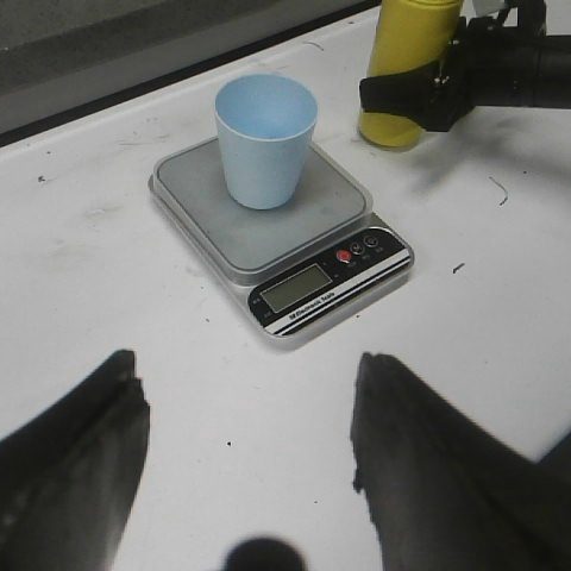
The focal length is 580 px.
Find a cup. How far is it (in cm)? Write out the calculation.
Position in the image: (265, 113)
Opposite edges: (266, 74), (266, 208)
Size in pixels = 208 − 74 = 134 px
Actual size ≈ 10.1 cm
Distance from the camera = focal length × actual size / size in pixels = 580 × 10.1 / 134 = 43.7 cm
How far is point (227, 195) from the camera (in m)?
0.476
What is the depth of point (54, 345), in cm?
42.6
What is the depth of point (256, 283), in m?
0.440
